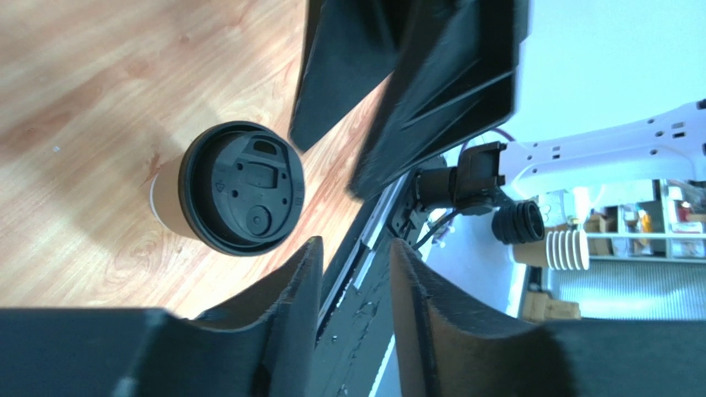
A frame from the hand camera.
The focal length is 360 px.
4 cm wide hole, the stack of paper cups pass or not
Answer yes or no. No
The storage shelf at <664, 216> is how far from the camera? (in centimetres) 367.9 cm
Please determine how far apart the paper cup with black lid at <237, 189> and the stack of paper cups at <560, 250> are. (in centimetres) 79.3 cm
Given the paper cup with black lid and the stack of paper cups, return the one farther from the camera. The stack of paper cups
